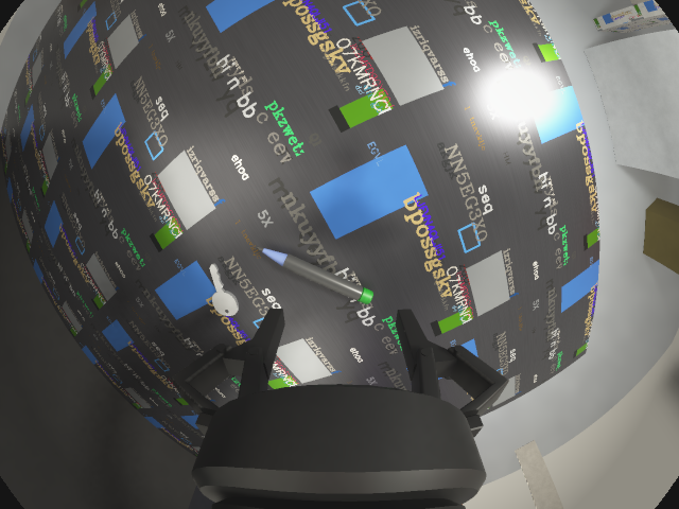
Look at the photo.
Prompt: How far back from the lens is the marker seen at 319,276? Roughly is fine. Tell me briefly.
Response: Roughly 18 centimeters from the viewpoint.

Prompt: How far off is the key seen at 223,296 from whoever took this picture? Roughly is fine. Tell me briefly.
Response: 20 centimeters, roughly.

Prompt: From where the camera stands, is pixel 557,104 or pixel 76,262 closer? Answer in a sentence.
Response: I'd say pixel 557,104.

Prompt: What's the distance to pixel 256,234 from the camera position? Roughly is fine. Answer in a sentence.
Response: I'd say 18 centimeters.

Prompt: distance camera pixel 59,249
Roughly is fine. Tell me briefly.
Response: Around 20 centimeters.

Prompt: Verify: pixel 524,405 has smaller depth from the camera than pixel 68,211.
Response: No

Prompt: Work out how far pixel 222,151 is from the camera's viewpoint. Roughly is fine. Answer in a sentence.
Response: The camera is 16 centimeters from pixel 222,151.

